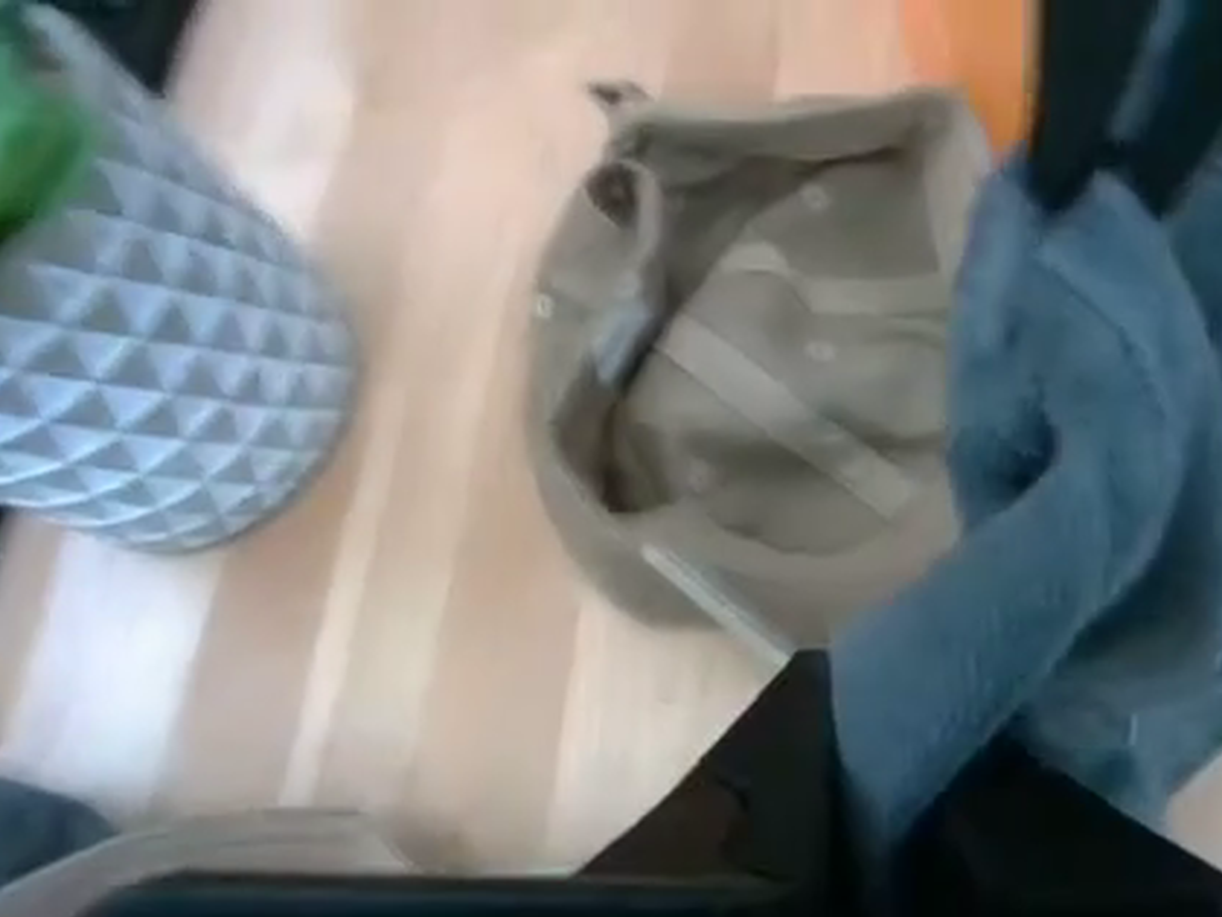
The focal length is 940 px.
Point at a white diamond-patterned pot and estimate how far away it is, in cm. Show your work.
Pixel: (123, 403)
Opposite edges: (16, 507), (215, 172)
Span in the image = sqrt((215 - 16)**2 + (507 - 172)**2) = 390 px
Real span ~ 12.4 cm
Depth = focal length * real span / span in the image = 940 * 12.4 / 390 = 29.9 cm
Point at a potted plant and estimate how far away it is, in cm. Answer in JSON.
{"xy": [85, 339], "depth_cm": 25.5}
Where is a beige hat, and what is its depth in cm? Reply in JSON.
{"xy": [752, 260], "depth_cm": 32.4}
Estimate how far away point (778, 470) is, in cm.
30.3
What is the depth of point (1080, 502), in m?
0.077
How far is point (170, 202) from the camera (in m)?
0.269
